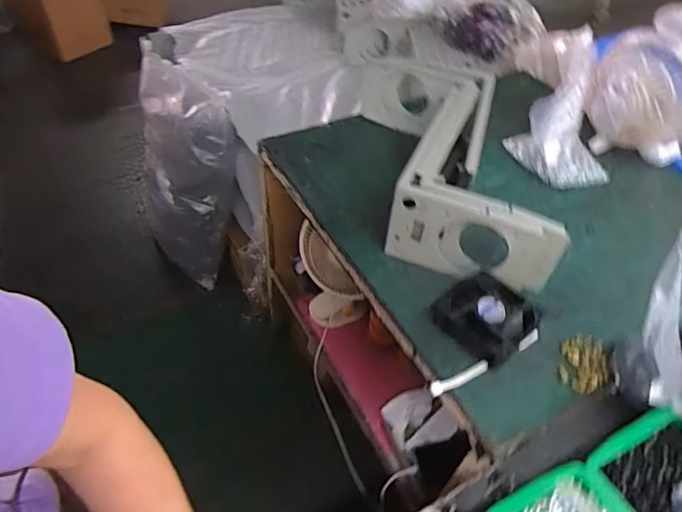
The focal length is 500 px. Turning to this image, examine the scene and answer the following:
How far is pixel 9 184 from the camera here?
2.097 meters

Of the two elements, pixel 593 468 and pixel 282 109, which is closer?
pixel 593 468

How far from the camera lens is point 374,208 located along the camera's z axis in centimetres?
98.9

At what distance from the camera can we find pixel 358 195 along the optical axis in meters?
1.013

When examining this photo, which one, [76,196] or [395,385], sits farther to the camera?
[76,196]

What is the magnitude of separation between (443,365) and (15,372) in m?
0.575

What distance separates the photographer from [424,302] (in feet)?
2.665

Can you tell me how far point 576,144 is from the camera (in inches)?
40.93

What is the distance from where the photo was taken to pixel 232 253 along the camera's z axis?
1788 millimetres

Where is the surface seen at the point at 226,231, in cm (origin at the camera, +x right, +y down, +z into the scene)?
(-39.9, -8.6, 174.1)

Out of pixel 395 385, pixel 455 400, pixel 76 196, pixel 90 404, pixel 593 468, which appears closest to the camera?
pixel 90 404

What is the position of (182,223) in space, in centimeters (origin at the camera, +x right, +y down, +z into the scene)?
(-55.1, -11.2, 173.3)

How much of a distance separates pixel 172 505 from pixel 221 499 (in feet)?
3.515

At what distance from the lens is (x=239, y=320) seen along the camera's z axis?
5.739 feet

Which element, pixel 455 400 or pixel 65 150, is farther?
pixel 65 150

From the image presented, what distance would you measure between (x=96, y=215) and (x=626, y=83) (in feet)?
6.760

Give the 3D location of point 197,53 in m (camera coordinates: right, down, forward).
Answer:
(-0.510, -0.717, 1.768)

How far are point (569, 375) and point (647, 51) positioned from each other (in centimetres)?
71.5

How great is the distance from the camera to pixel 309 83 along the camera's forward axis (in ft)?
5.635

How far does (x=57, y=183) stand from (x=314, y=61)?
124.1 cm

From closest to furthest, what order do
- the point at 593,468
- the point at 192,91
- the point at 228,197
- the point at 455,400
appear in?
the point at 593,468 → the point at 455,400 → the point at 192,91 → the point at 228,197

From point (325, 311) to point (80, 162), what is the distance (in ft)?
5.063

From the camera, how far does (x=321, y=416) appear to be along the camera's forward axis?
60.24 inches
